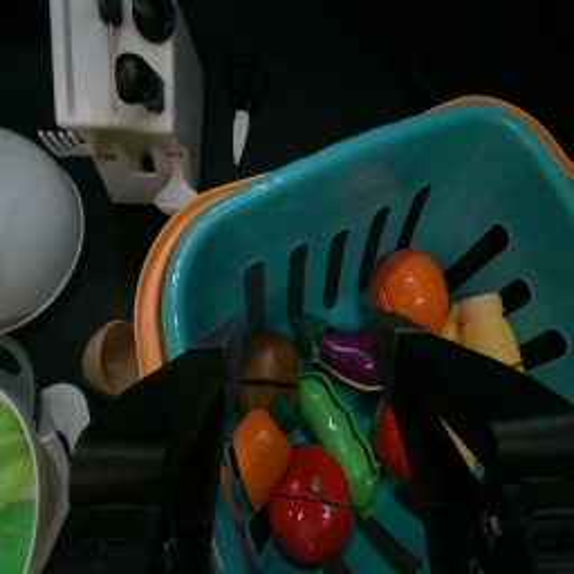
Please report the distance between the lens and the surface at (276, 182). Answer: 7.2 inches
